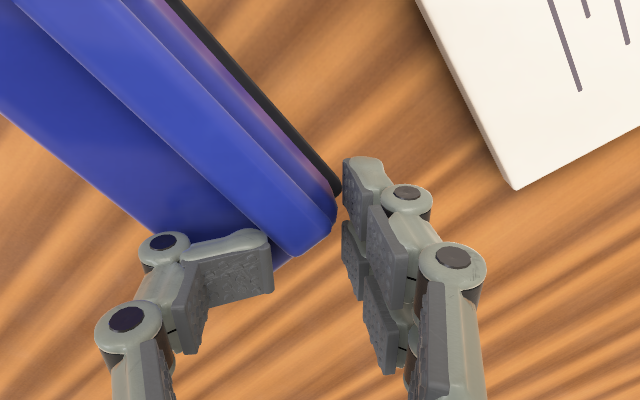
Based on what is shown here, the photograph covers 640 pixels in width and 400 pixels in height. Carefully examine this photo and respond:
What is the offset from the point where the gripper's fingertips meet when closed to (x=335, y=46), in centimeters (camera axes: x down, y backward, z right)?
(-8.7, -6.1, 1.3)

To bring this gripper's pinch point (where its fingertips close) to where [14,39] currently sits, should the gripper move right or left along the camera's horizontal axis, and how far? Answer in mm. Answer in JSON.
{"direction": "left", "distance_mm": 69}

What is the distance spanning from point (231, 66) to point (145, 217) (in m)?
0.057

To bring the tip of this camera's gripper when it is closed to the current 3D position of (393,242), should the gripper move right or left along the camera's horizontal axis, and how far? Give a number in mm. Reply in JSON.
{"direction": "right", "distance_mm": 23}

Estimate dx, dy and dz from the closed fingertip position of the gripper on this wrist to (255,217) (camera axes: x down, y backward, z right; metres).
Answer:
(-0.004, 0.027, -0.014)

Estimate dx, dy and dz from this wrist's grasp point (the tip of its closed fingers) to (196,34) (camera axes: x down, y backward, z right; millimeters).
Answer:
(-62, 16, -34)

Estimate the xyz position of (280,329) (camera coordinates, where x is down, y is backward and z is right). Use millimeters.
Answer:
(100, -312, -31)

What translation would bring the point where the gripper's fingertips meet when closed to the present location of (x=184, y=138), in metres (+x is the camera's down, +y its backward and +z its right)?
(-0.025, 0.040, -0.030)

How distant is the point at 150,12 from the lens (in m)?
0.102

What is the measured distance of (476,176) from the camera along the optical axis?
24.9 cm

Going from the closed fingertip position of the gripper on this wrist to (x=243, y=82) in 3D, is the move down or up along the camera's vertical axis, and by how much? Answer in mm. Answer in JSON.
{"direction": "up", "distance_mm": 49}

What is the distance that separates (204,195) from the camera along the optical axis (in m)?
0.122

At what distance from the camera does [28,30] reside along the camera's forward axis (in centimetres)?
9.7

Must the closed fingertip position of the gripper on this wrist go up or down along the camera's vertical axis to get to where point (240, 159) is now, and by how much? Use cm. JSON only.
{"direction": "up", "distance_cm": 2.0}

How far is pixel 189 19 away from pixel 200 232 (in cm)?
6.8

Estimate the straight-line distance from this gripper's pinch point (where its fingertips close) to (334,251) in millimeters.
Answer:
133

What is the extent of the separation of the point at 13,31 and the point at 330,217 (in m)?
0.097

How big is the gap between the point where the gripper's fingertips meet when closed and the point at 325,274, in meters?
0.147

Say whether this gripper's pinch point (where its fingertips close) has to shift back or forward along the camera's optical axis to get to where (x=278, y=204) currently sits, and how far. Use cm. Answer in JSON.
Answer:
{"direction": "back", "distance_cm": 2.8}

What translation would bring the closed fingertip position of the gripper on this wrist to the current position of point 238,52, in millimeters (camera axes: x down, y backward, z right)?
(-84, -61, -36)
